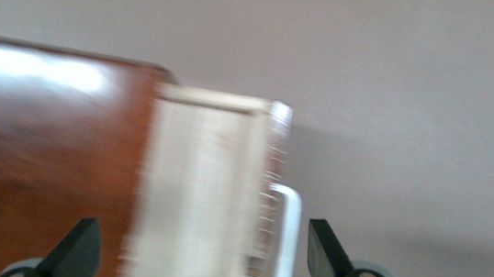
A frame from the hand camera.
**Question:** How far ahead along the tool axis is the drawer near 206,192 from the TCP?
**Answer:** 20.8 centimetres

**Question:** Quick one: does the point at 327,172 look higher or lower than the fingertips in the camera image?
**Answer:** Higher

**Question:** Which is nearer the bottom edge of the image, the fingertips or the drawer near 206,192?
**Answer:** The fingertips

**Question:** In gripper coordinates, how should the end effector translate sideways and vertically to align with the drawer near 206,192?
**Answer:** 1.1 centimetres left, 5.0 centimetres down

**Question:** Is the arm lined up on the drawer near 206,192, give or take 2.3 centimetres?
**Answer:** No

